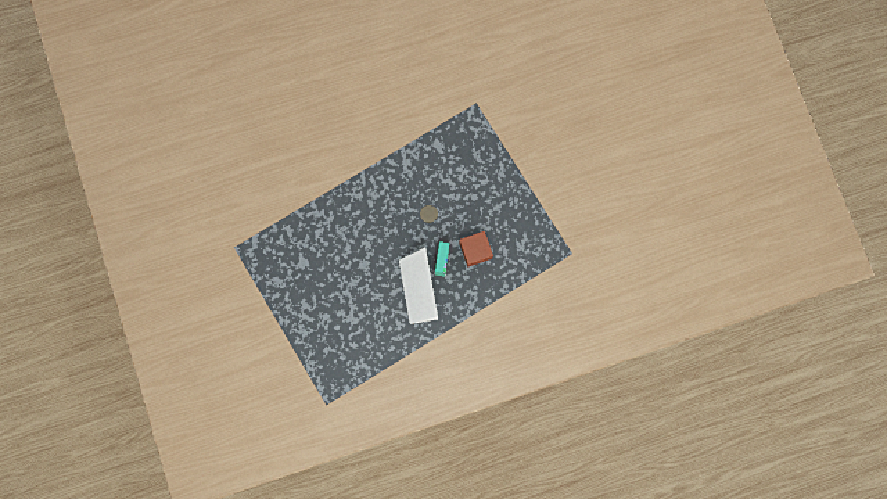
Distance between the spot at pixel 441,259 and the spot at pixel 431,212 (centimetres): 8.9
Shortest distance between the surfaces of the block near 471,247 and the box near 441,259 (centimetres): 1.5
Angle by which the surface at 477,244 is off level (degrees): 0
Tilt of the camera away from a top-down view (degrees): 7
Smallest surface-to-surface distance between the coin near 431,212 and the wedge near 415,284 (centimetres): 4.5
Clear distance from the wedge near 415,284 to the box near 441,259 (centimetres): 0.7
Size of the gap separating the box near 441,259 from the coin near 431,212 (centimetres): 3.5
